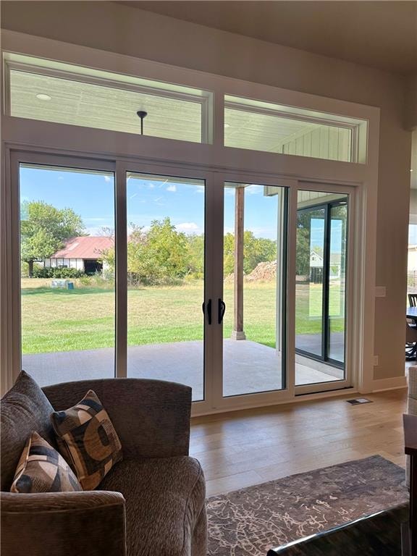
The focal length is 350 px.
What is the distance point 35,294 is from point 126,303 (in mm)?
726

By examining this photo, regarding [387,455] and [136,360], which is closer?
[387,455]

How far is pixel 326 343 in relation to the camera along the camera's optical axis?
417 centimetres

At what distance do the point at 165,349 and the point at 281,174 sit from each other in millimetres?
2084

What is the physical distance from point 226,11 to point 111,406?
3.18 m

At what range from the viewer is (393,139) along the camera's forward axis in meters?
4.07

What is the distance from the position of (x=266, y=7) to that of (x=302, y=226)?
200 cm

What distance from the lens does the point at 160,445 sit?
1.65 meters

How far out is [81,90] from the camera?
2951 millimetres

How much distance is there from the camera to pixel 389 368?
4160mm

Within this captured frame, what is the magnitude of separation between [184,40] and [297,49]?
117 centimetres

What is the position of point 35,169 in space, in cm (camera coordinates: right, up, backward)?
(-138, 87, -282)

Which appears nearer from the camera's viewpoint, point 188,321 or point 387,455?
point 387,455

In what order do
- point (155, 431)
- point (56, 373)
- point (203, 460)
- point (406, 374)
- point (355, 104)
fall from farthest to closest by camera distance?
1. point (406, 374)
2. point (355, 104)
3. point (56, 373)
4. point (203, 460)
5. point (155, 431)

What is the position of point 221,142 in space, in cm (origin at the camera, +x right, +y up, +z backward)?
(13, 127, -330)

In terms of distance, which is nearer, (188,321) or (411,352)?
(188,321)

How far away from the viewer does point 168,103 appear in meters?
3.24

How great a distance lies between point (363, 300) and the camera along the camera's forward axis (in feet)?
13.0

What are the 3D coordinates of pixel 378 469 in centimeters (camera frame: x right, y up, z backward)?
(117, -132, -243)

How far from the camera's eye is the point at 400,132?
4.11 m

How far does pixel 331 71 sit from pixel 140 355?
11.5 ft

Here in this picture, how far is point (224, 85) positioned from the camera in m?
3.28

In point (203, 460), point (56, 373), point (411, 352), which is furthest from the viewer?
point (411, 352)
